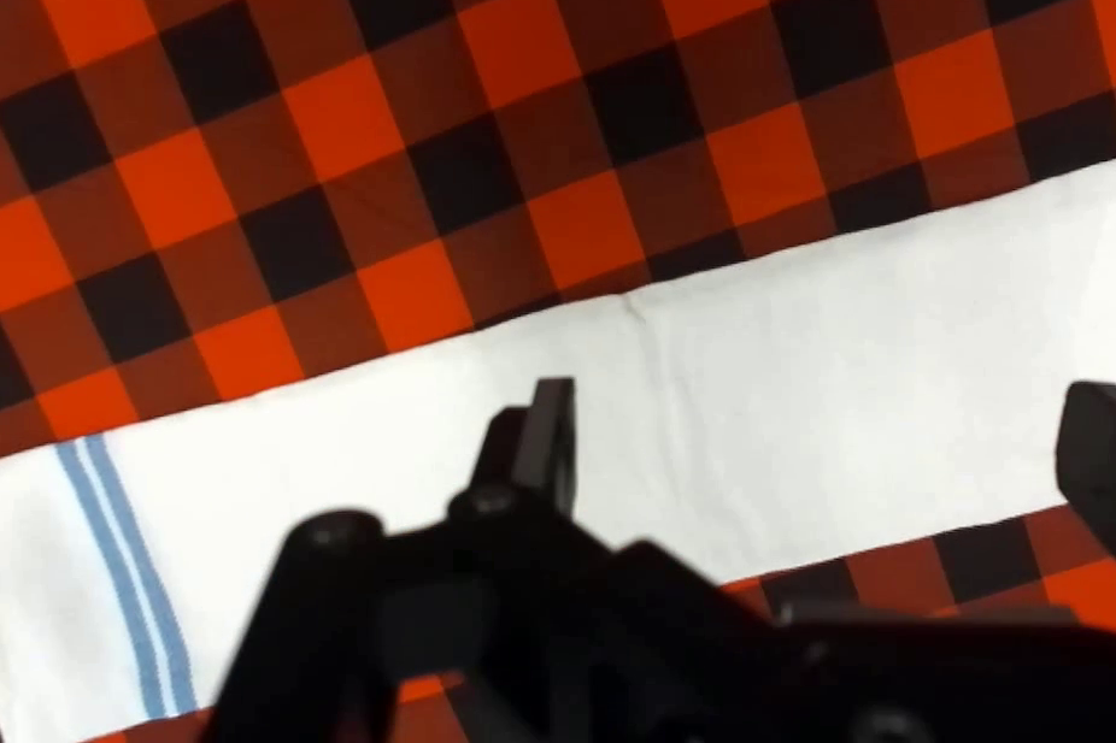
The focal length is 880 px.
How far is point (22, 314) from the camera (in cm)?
39.2
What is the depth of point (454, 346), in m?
0.39
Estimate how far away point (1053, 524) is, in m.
0.40
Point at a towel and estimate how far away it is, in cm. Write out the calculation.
Position in the image: (820, 385)
Edge pixels: (667, 283), (739, 577)
Span in the image = sqrt((739 - 667)**2 + (577 - 283)**2) = 303 px
Actual span ~ 14.1 cm
Distance from the camera = focal length * actual span / span in the image = 880 * 14.1 / 303 = 41.0 cm
